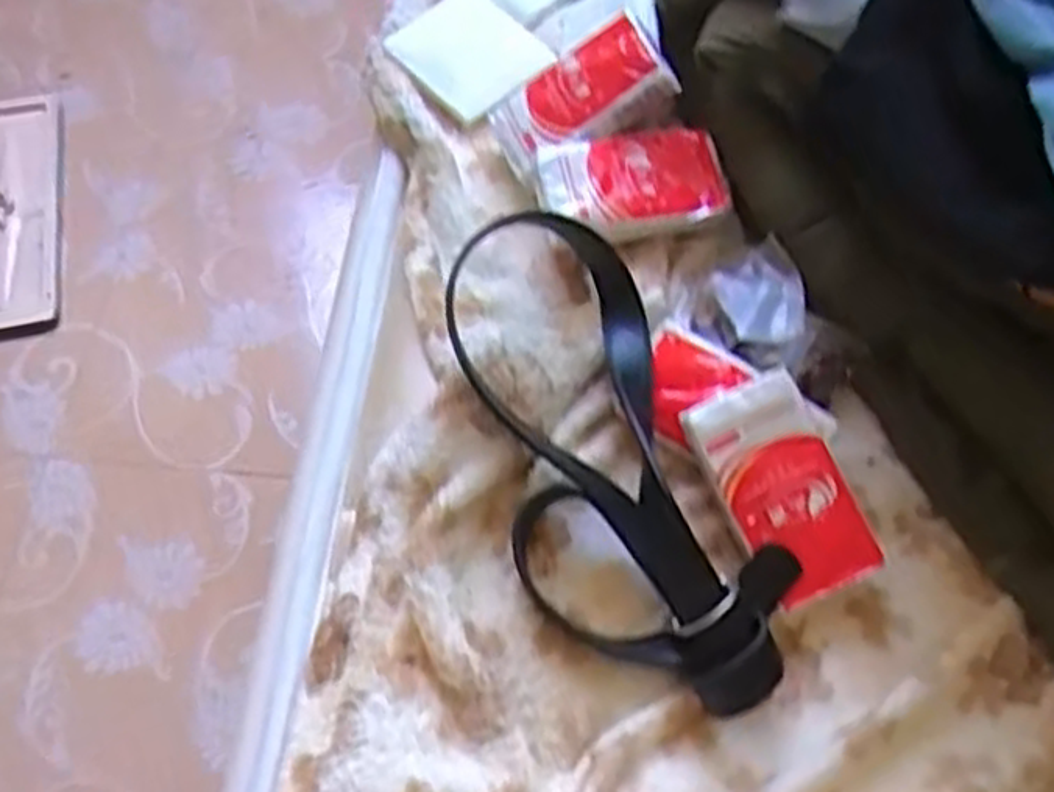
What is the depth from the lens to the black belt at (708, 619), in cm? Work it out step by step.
Opposite edges: (470, 236), (749, 710)
True span across the line of sight ≈ 26.2 cm
Span in pixels = sqrt((749 - 470)^2 + (710 - 236)^2) = 550 px
Focal length ≈ 1090 px
Depth = focal length * true span / span in pixels = 1090 * 26.2 / 550 = 51.9 cm
